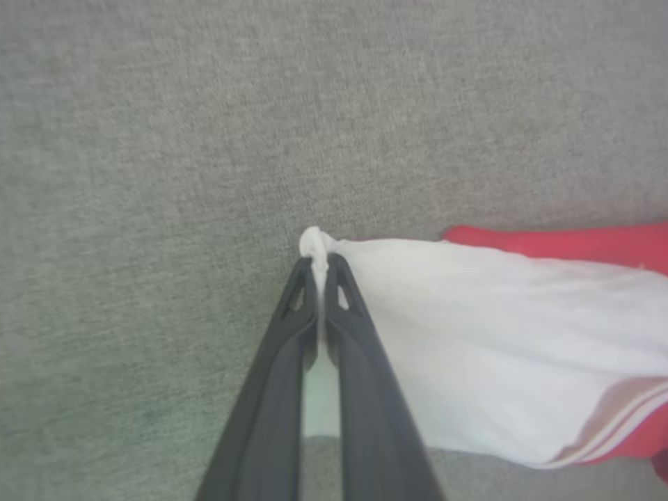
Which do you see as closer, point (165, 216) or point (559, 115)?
point (165, 216)

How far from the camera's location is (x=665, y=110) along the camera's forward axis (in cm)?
15.0

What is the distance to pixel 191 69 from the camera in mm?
112

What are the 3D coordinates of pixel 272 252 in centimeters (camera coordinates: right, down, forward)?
(-2.1, 0.0, 11.5)

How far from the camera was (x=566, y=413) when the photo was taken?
5.01 inches

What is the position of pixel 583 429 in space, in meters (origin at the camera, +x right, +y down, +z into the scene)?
(0.095, 0.068, 0.127)

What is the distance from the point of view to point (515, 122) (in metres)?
0.133

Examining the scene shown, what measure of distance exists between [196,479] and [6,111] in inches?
5.18

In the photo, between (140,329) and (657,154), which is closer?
(140,329)

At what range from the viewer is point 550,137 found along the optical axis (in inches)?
5.37

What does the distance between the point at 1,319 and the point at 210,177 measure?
76 mm

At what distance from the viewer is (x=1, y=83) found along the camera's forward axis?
10.2 centimetres

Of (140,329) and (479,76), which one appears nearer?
(140,329)

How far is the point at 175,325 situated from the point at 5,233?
58 mm

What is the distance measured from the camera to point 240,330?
11.3 cm

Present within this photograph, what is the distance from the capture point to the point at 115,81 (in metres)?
0.107

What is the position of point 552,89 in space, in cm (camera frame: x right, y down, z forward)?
(9.2, -6.8, 13.7)

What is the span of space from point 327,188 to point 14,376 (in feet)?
0.370

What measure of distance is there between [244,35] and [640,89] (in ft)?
0.577

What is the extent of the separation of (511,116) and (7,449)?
0.682 feet

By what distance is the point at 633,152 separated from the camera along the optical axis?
145mm
